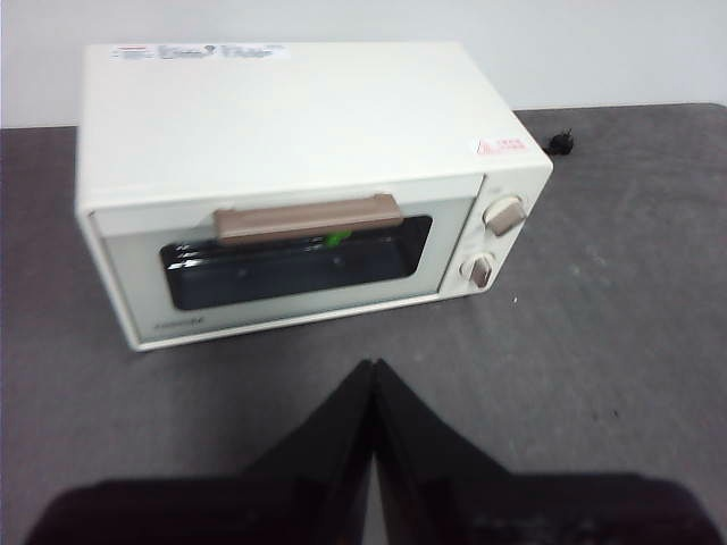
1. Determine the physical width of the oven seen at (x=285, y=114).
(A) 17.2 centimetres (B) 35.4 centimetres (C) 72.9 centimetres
B
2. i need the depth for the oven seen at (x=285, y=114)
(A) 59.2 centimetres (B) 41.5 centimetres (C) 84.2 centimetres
B
